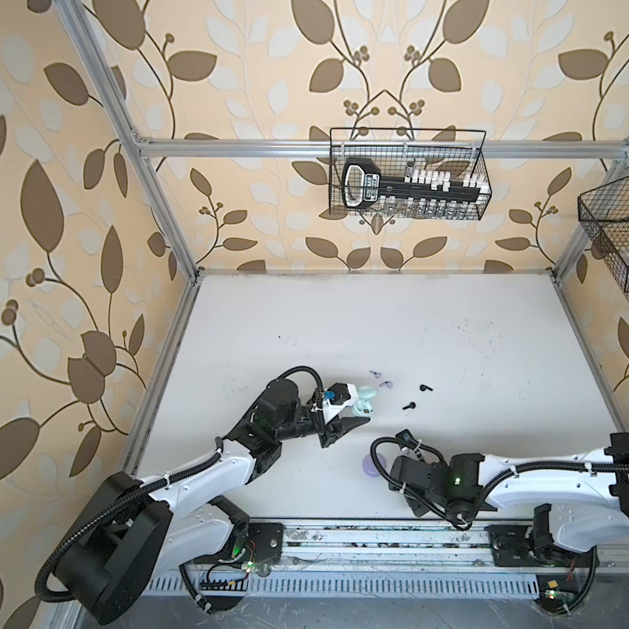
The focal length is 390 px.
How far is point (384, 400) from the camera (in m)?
0.981
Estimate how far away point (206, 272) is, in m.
1.260
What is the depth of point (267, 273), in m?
1.250
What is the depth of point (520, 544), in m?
0.747
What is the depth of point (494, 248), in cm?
118.5
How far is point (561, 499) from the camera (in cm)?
48.0
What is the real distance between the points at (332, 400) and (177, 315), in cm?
73.0
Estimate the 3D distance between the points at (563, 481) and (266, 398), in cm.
43.9
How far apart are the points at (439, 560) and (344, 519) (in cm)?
19.8
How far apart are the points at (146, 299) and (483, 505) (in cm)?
92.6
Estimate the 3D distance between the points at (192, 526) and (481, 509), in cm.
42.4
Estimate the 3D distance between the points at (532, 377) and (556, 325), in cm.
20.8
